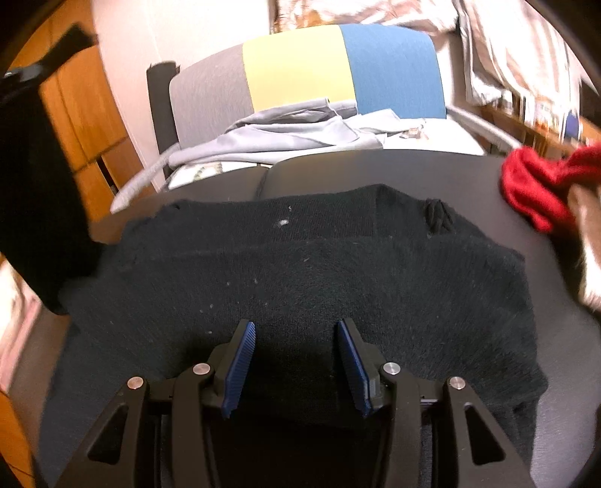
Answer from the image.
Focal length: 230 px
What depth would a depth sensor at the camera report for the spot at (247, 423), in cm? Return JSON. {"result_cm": 9.4}
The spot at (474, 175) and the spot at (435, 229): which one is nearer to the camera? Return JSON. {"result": "spot at (435, 229)"}
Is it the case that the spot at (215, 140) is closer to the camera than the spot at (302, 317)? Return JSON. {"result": false}
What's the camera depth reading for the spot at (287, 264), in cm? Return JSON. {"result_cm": 14.9}
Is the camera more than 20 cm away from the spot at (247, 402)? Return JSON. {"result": false}
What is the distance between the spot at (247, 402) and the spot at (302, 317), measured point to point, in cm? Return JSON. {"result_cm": 5.5}
